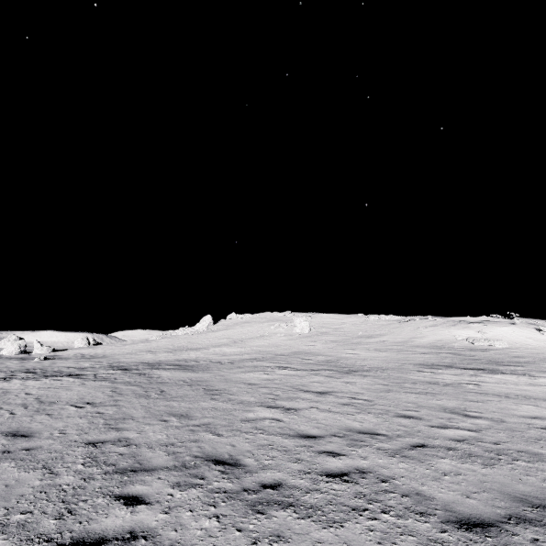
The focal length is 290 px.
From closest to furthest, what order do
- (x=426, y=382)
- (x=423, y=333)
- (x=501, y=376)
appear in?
(x=426, y=382), (x=501, y=376), (x=423, y=333)

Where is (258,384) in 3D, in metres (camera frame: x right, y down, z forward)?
(-0.77, 5.89, 15.12)

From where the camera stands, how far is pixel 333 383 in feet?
50.3

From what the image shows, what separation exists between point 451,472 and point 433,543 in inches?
102

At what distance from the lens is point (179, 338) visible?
167ft

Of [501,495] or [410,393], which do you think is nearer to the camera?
[501,495]

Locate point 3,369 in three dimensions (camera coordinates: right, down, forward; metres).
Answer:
(-21.98, 8.05, 23.59)

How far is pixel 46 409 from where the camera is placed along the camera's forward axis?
10185 mm

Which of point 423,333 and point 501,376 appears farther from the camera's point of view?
point 423,333

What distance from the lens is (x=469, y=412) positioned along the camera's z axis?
10156mm

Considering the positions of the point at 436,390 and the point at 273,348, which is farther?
the point at 273,348

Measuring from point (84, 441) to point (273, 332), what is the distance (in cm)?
3932

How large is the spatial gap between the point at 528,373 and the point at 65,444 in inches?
914

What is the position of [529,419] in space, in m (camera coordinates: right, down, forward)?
(8.24, 4.79, 9.40)

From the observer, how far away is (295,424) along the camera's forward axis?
8.78m

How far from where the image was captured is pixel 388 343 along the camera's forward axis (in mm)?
32233

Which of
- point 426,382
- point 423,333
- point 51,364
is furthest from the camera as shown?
point 423,333

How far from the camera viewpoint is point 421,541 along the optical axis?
3773 millimetres

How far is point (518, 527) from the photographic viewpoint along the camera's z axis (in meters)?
4.11

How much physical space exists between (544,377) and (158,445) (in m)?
20.8

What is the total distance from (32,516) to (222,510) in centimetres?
276

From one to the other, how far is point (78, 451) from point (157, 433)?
1.84 m

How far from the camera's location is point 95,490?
194 inches
